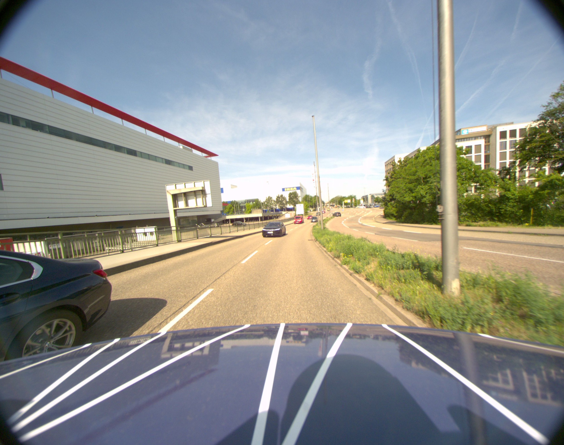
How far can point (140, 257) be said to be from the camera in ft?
29.6

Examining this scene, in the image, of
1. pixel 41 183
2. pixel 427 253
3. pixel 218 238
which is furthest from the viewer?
pixel 41 183

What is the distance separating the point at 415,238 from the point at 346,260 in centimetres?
915

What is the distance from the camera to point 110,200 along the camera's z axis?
4352 cm

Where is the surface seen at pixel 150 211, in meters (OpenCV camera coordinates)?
(-35.46, -3.56, 52.90)

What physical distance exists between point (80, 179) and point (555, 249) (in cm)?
5957

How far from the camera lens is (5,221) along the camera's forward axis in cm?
2622

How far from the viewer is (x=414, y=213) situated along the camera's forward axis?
31.5 m

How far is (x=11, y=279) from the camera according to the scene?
207 centimetres

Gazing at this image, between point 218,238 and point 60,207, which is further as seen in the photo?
point 60,207

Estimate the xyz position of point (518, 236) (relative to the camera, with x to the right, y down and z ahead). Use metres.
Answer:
(14.61, 0.72, 12.29)

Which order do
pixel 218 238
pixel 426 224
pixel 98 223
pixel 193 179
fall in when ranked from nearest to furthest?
1. pixel 218 238
2. pixel 426 224
3. pixel 98 223
4. pixel 193 179

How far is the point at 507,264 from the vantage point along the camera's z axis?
5.68m

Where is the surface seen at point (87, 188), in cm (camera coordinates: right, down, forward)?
(-3898, -724, 3946)

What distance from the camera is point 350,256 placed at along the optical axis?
7.11 meters

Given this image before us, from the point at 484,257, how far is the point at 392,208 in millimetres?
43734

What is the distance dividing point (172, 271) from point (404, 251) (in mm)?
9154

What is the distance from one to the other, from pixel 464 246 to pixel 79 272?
13100mm

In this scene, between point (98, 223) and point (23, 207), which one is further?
point (98, 223)

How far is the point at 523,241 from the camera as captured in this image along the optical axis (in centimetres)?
1007

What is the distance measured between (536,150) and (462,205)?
19806mm

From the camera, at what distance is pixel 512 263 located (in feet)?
18.9

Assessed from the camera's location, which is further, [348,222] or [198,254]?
[348,222]
